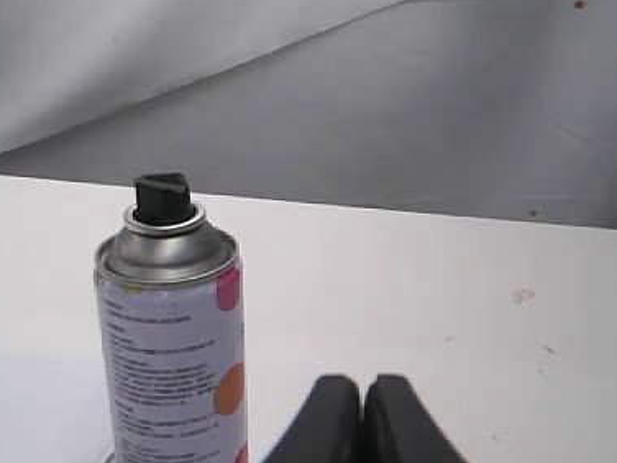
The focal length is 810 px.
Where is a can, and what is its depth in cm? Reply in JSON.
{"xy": [171, 366], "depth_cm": 33.3}
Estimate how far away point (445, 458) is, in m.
0.097
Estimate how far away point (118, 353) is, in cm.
33.6
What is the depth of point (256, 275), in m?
0.596
